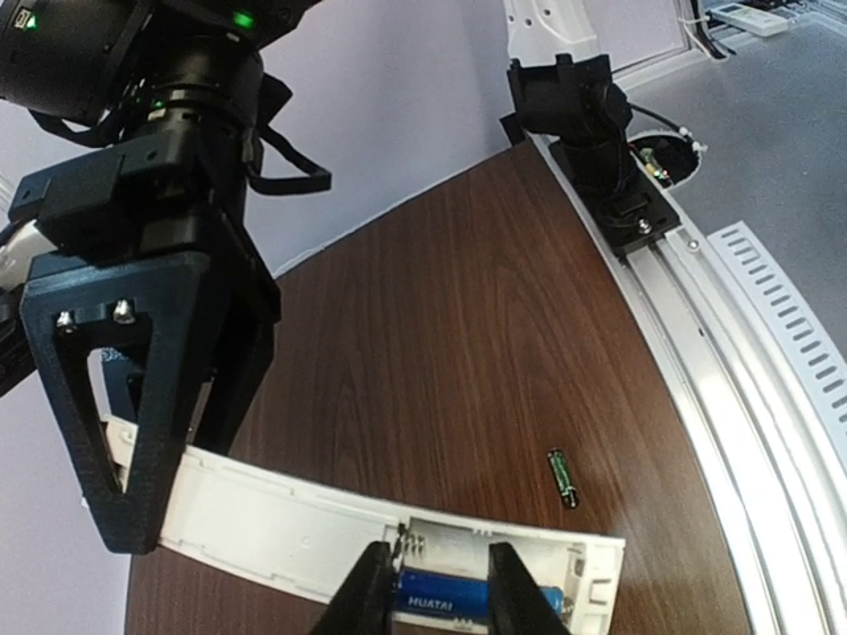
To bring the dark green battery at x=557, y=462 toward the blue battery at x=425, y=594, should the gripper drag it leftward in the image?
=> Yes.
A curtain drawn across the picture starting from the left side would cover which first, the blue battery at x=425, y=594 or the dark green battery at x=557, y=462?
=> The blue battery.
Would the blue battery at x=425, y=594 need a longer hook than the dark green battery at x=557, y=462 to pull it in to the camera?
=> No.
